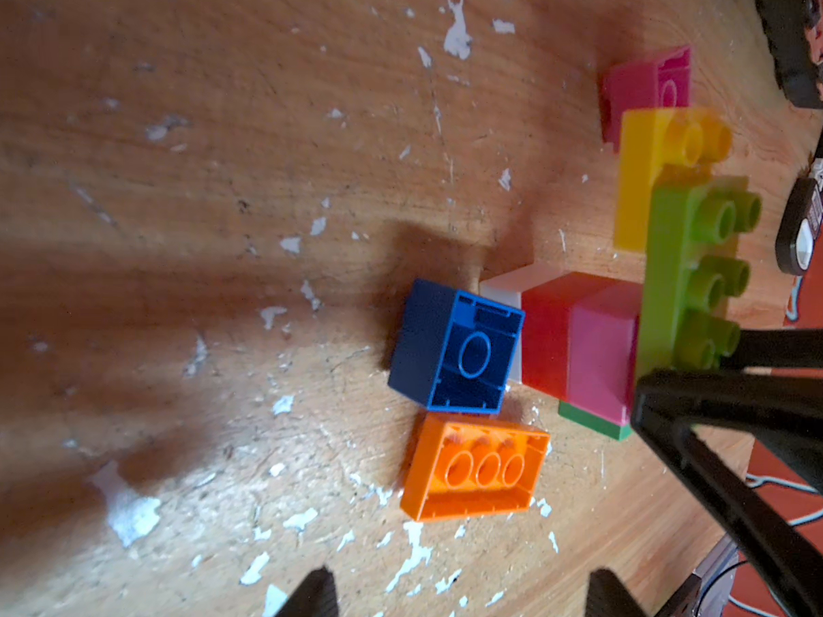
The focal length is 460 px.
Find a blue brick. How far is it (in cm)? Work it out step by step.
Pixel: (458, 338)
Endpoints: (439, 411), (469, 293)
Size in pixels = sqrt((469 - 439)^2 + (411 - 293)^2) = 122 px
Physical size: about 3.2 cm
Distance = focal length * physical size / size in pixels = 460 * 3.2 / 122 = 12.1 cm
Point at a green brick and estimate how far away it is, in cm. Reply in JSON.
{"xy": [704, 216], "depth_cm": 10.9}
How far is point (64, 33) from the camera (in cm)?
7.7
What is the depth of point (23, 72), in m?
0.075
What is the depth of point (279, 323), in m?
0.114
